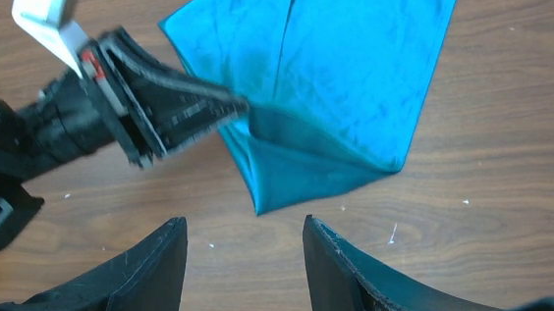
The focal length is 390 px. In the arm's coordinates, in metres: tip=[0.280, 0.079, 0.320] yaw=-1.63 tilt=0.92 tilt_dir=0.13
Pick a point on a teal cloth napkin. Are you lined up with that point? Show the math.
Teal cloth napkin: at (325, 28)
Spot straight below the gripper: (310, 199)
Gap right in the image ~ 0.019 m
Gap up in the image ~ 0.195 m
Image right, in the arm's axes = (cos(yaw), sin(yaw)) = (cos(-1.63), sin(-1.63)) = (-0.059, -0.998)
Image up, in the arm's axes = (-sin(yaw), cos(yaw)) = (0.998, -0.059)
Move = gap right * image right + gap up * image up = 0.019 * (-0.059, -0.998) + 0.195 * (0.998, -0.059) = (0.193, -0.030) m
New position = tip + move = (0.280, 0.079) + (0.193, -0.030) = (0.473, 0.049) m
Length of the move = sqrt(0.193**2 + (-0.030)**2) = 0.195 m
Lined up (within 0.02 m)? 0.195 >= 0.02, so no
